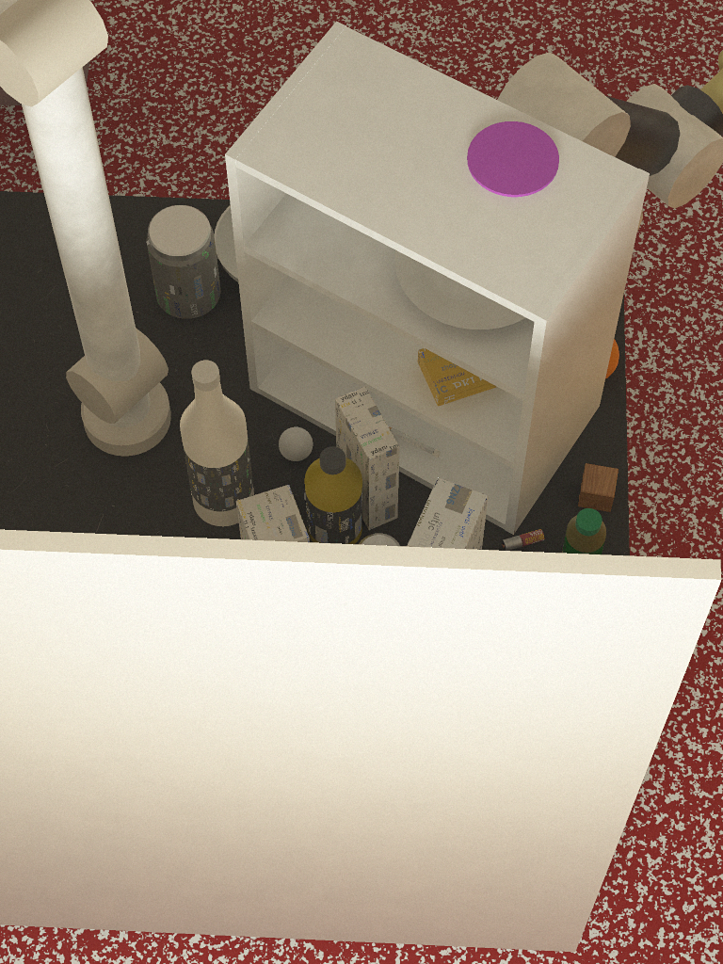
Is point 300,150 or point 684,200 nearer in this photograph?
point 300,150

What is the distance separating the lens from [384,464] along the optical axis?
2162 mm

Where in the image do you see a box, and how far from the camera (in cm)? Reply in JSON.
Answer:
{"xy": [370, 454], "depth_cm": 213.7}

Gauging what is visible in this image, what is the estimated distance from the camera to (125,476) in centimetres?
232.9

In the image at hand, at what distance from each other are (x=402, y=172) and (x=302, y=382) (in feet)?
1.58

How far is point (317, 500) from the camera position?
2.17m

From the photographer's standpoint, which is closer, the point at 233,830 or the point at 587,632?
the point at 587,632

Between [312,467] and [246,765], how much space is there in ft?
1.17

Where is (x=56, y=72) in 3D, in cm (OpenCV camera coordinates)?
(-28.2, -37.8, 172.3)

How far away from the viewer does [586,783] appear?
216.8cm

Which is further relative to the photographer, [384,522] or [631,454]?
[631,454]

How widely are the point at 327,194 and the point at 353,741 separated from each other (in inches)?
23.80

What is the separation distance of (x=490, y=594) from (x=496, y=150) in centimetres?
51.4

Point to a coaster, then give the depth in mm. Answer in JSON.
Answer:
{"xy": [513, 159], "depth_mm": 1959}

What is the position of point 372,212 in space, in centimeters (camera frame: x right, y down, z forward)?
(1.1, -27.9, 193.2)

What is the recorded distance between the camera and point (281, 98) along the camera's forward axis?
2003 mm

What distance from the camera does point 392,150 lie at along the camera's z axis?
1970 millimetres

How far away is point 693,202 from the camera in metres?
3.51

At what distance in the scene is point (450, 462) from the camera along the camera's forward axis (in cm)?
232.3
